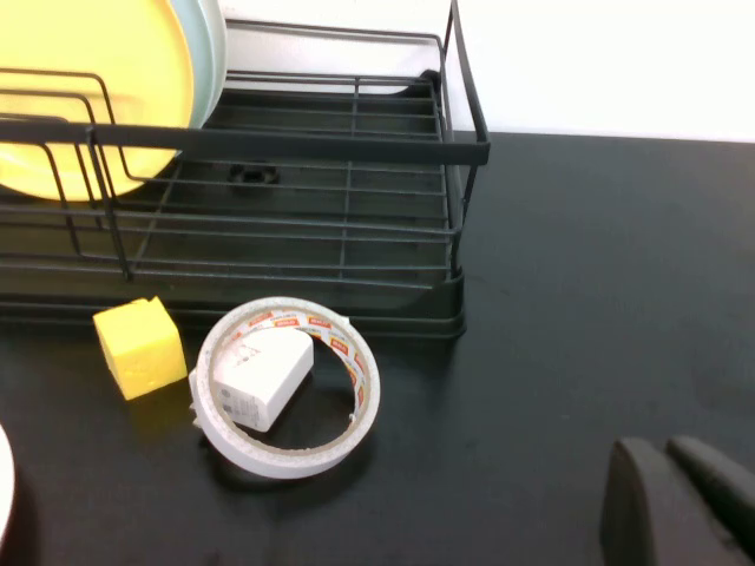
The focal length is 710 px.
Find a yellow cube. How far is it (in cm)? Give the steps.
Position in the image: (139, 341)
Opposite edges: (128, 304), (156, 388)
Apparent size = √((156 - 128)² + (388 - 304)²) = 89 px
True size ≈ 5.1 cm
Distance = focal length × true size / apparent size = 710 × 5.1 / 89 = 40.7 cm
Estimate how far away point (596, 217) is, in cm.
57.4
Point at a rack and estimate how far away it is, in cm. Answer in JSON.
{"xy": [319, 189], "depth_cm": 55.3}
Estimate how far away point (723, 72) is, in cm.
67.5
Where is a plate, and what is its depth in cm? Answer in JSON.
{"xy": [130, 41], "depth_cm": 47.7}
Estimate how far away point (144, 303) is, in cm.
41.9
